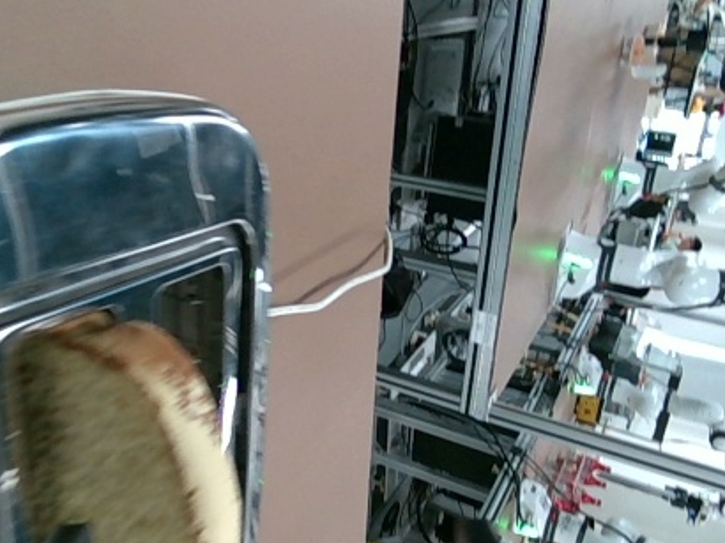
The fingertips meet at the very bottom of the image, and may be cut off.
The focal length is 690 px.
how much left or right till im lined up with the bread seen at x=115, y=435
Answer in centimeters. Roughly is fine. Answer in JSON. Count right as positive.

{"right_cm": -4}

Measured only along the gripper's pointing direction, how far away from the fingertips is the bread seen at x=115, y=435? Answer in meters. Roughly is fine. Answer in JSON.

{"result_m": 0.02}

